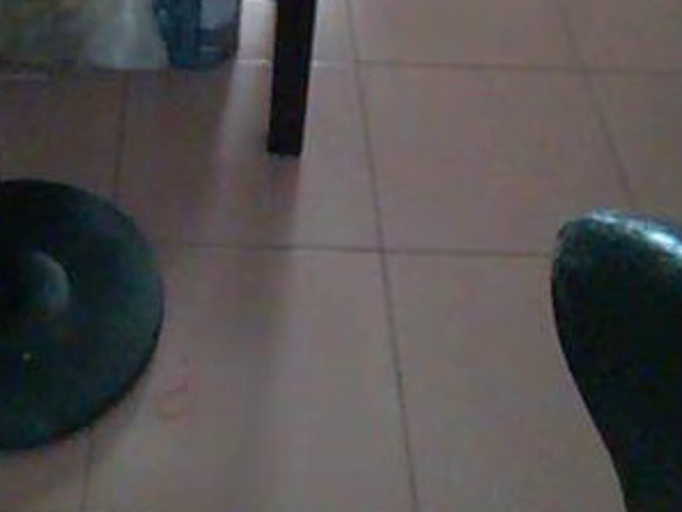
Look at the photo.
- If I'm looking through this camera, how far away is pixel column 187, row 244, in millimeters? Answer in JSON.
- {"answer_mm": 943}
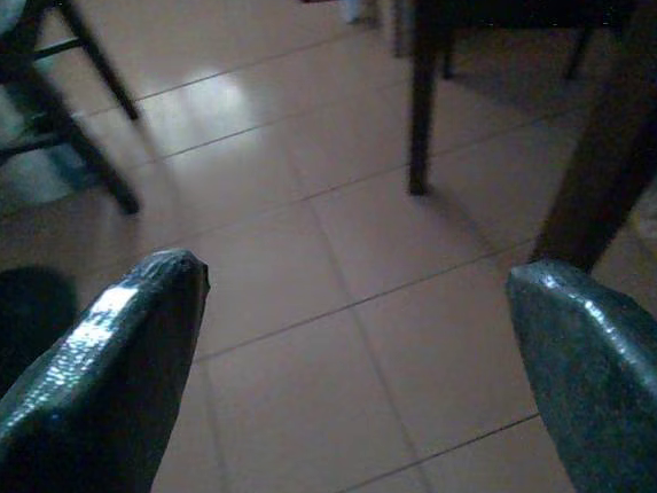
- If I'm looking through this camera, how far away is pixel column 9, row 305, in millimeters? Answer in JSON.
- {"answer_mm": 902}
